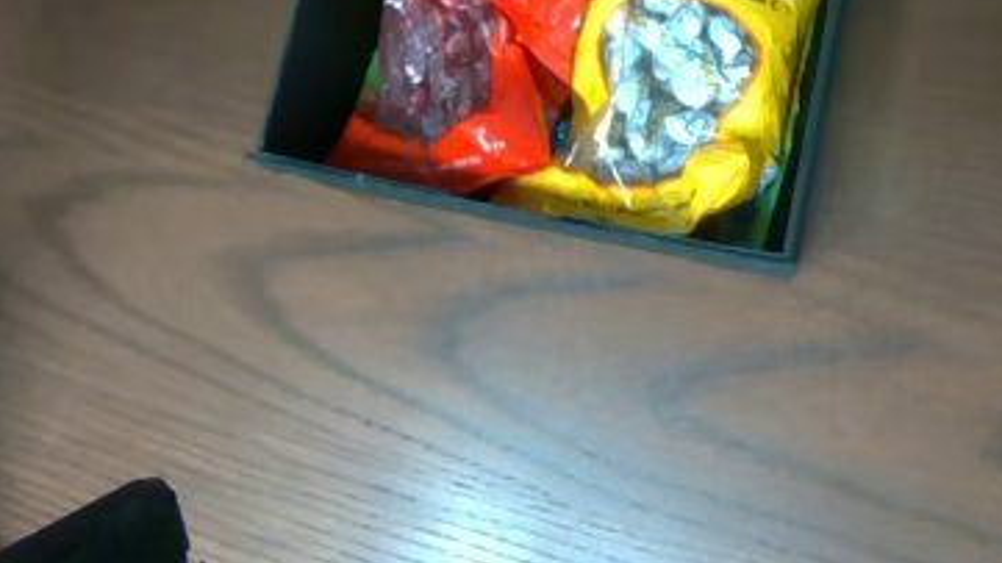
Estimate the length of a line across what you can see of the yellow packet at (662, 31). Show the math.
Real size ≈ 8.2 cm
Edge pixels: (591, 0), (794, 89)
Apparent size = √((794 - 591)² + (89 - 0)²) = 222 px
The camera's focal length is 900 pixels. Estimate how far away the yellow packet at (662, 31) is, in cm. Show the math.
Depth = focal length × real size / apparent size = 900 × 8.2 / 222 = 33.2 cm
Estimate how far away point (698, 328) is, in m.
0.370
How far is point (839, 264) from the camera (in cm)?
36.3
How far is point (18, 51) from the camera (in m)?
0.445
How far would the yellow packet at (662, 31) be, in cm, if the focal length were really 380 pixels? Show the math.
Depth = focal length × real size / apparent size = 380 × 8.2 / 222 = 14.0 cm
